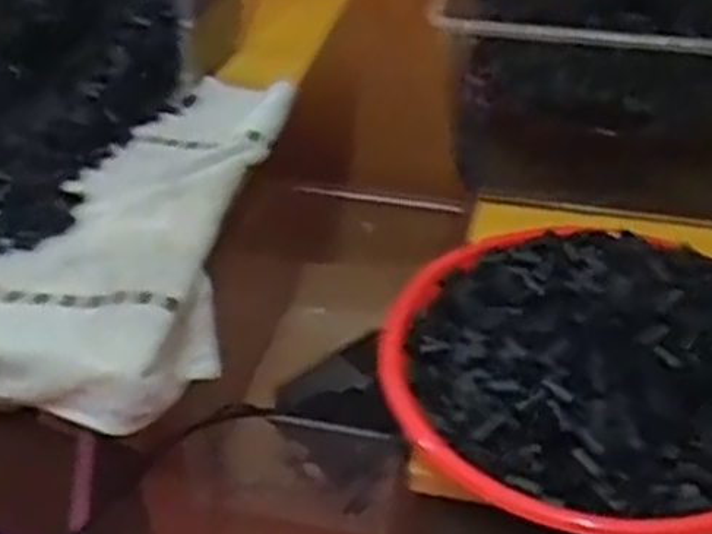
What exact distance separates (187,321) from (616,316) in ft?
0.900

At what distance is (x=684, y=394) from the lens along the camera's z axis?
0.519 m

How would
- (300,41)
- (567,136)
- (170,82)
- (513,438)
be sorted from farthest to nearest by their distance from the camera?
(300,41)
(170,82)
(567,136)
(513,438)

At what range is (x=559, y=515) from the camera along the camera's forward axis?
45.9 cm

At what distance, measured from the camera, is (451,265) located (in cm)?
62.1

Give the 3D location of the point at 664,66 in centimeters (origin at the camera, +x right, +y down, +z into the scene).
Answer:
(18.7, -12.1, 58.8)

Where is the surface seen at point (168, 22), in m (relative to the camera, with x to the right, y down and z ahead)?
(-0.155, -0.202, 0.811)

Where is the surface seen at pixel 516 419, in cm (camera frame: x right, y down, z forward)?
(8.1, 7.6, 49.4)

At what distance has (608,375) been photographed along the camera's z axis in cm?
51.9

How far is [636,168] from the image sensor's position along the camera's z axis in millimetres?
689

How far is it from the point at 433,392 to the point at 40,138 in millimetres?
399

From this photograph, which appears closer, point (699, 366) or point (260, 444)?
point (699, 366)

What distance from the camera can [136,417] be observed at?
1.966 ft

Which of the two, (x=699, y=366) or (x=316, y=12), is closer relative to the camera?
(x=699, y=366)

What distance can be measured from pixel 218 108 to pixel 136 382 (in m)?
0.297

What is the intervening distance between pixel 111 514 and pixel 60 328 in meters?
0.512

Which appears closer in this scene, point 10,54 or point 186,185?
point 186,185

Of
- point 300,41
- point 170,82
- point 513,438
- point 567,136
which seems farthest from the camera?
point 300,41

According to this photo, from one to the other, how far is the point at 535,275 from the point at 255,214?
0.586 meters

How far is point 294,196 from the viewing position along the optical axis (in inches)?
42.84

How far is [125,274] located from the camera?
631 millimetres

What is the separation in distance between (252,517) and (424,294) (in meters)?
0.359

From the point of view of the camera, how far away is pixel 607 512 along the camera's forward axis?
1.505 ft
